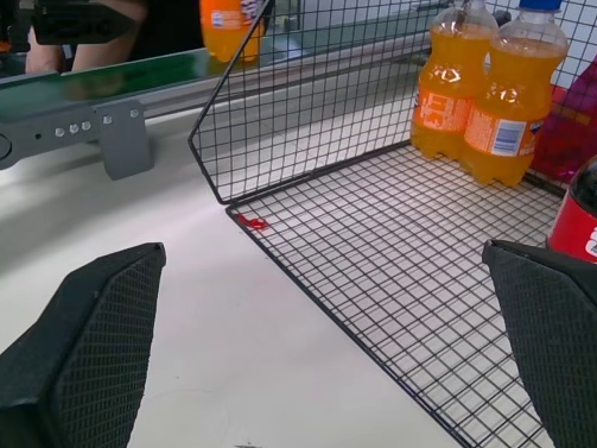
the surface at (x=567, y=322) camera range	7.4 cm
nearest to cam (the surface at (x=545, y=122)|the surface at (x=524, y=283))	the surface at (x=524, y=283)
depth of the surface at (x=258, y=325)	29.1 cm
depth to the surface at (x=497, y=405)	25.2 cm
distance camera to the surface at (x=115, y=224)	37.2 cm
the surface at (x=4, y=126) depth	34.4 cm
true distance the surface at (x=4, y=126) to the surface at (x=258, y=325)	24.5 cm
